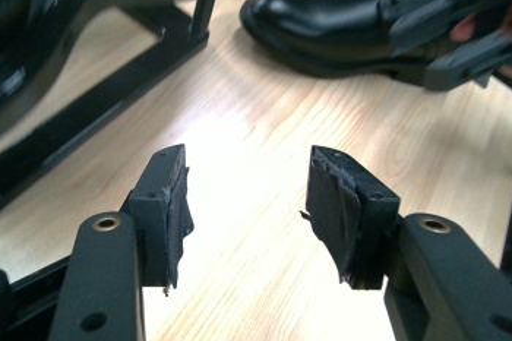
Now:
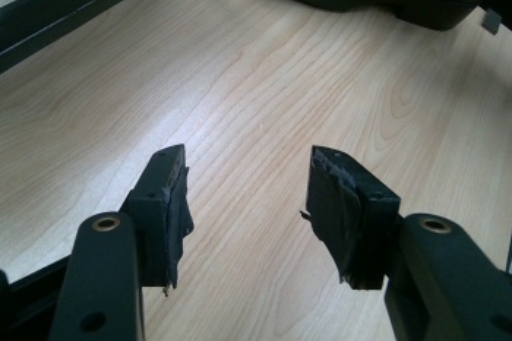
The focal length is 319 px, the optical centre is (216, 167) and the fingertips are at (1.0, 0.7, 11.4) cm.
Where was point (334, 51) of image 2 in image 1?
[334, 118]
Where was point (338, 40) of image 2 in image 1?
[338, 106]
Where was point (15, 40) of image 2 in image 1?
[76, 130]
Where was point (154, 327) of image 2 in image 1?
out of view
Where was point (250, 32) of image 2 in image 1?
[262, 106]
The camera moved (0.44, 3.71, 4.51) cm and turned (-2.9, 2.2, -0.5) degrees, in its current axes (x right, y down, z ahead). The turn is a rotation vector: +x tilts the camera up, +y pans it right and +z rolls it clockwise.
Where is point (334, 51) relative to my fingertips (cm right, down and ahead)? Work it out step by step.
In image 1: (334, 118)
Lens distortion: small
With the camera's turn undone = (334, 118) rotated by (2.9, -2.2, 0.5) degrees = (322, 103)
Shift in y = 103 − 51 = 52 px
Pixels from centre = 103 − 167 = -64 px
Depth = (focal length × move down − pixels from centre × move ahead) ÷ shift = (319 × 3.71 − (-64) × 4.51) ÷ 52 = (1183.49 − (-288.64)) ÷ 52 = 1472.13 ÷ 52 = 28.3 cm
Right of the camera = (x − centre x) × depth ÷ focal length = (334 − 216) × 28.3 ÷ 319 = 10.5 cm
Down from the camera = (y − centre y) × depth ÷ focal length = (51 − 167) × 28.3 ÷ 319 = -10.3 cm
From the fingertips = (right, down, depth) − fingertips = (10.5, -10.3, 28.3) − (1.0, 0.7, 11.4) = (9.5, -11.0, 16.9) cm
Between the fingers? no
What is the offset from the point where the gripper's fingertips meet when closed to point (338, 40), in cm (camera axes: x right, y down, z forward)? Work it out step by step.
In image 1: (338, 106)
Lens distortion: small
With the camera's turn undone = (338, 106) rotated by (2.9, -2.2, 0.5) degrees = (326, 91)
Shift in y = 91 − 40 = 51 px
Pixels from centre = 91 − 167 = -76 px
Depth = (focal length × move down − pixels from centre × move ahead) ÷ shift = (319 × 3.71 − (-76) × 4.51) ÷ 51 = (1183.49 − (-342.76)) ÷ 51 = 1526.25 ÷ 51 = 29.9 cm
Right of the camera ≈ 11.5 cm
Down from the camera ≈ -12.0 cm
From the fingertips = (right, down, depth) − fingertips = (11.5, -12.0, 29.9) − (1.0, 0.7, 11.4) = (10.5, -12.7, 18.5) cm
Between the fingers? no
